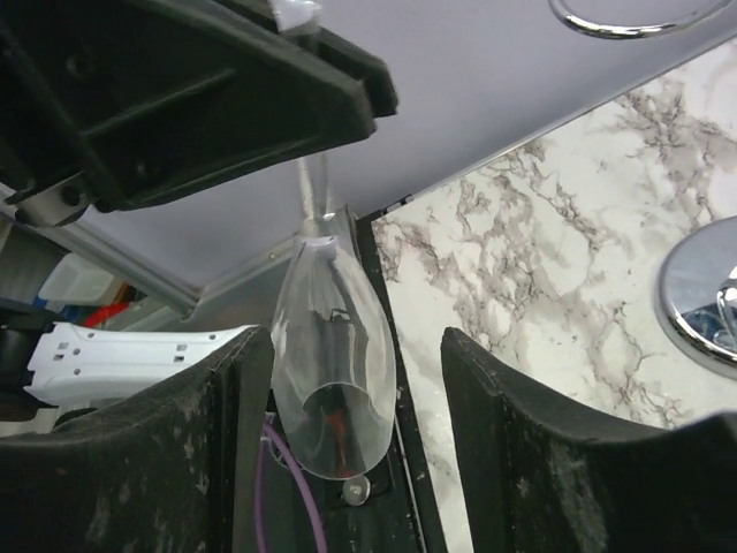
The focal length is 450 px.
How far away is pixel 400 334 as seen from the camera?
1.670ft

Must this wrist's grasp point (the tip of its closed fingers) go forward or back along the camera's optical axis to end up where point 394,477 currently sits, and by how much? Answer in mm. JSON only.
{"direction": "forward", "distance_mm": 279}

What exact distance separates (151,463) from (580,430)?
0.063 metres

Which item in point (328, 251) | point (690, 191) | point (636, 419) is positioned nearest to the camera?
point (328, 251)

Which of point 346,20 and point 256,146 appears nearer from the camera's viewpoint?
point 256,146

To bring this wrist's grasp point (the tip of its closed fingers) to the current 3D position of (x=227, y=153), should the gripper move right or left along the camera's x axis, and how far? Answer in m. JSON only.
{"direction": "left", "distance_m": 0.034}

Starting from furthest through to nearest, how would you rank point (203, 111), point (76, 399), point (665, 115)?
point (665, 115)
point (76, 399)
point (203, 111)

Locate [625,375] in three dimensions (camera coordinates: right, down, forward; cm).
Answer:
(21.4, 8.0, 37.8)

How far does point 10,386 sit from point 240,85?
1.305ft

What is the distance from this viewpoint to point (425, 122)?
0.570m

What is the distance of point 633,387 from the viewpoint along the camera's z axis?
14.60 inches

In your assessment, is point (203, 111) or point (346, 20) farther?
point (346, 20)

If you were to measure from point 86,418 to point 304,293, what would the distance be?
86 mm

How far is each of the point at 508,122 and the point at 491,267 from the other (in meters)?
0.218

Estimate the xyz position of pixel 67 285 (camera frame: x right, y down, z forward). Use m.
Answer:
(-1.695, 0.029, 2.483)

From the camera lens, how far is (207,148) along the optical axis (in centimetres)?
12.6

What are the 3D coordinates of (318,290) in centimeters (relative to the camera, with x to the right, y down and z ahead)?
(-1.8, 0.4, 15.5)

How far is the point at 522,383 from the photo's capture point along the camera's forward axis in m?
0.094

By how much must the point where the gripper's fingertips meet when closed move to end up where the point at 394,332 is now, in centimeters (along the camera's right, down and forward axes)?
(3.1, 4.0, 36.4)

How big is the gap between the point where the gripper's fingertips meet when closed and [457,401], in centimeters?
4.8

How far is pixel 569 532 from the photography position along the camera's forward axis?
5.5 cm

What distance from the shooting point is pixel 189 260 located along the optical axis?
0.682 m

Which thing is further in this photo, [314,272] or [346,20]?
[346,20]

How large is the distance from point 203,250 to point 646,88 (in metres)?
0.618

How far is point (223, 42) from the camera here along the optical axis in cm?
10.5

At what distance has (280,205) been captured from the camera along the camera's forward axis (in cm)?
63.6

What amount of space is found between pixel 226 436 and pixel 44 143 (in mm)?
101
